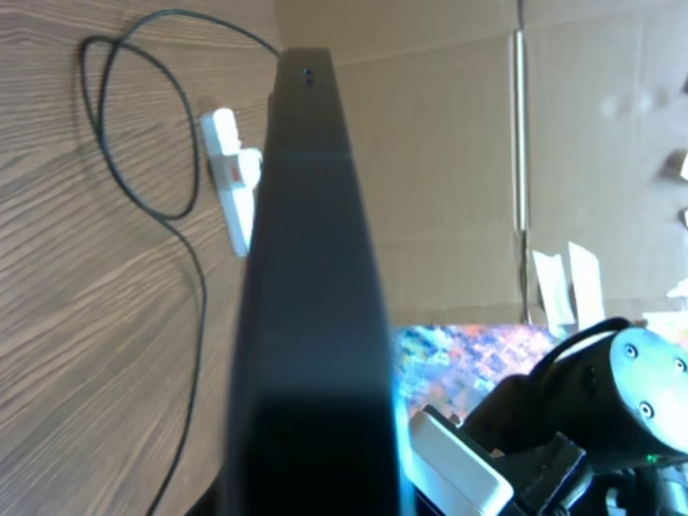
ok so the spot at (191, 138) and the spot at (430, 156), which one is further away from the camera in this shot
The spot at (430, 156)

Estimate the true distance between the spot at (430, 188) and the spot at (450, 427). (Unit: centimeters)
83.9 cm

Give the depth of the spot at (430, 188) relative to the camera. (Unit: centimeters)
97.9 cm

